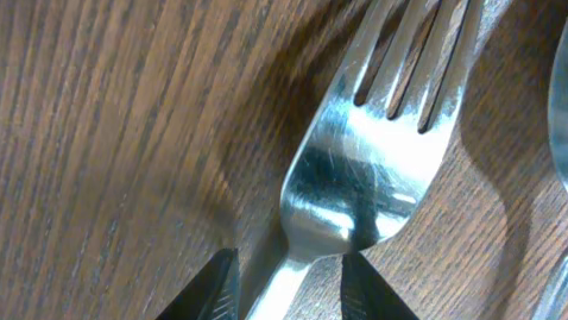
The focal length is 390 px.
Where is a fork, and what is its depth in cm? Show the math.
Pixel: (367, 158)
Opposite edges: (308, 130), (427, 188)
Span in pixels = √((427 - 308)² + (188 - 130)²) = 132 px
True span ≈ 3.1 cm
Depth = focal length × true span / span in pixels = 390 × 3.1 / 132 = 9.2 cm
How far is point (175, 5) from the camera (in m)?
0.08
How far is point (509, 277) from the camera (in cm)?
10.3
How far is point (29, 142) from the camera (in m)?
0.09
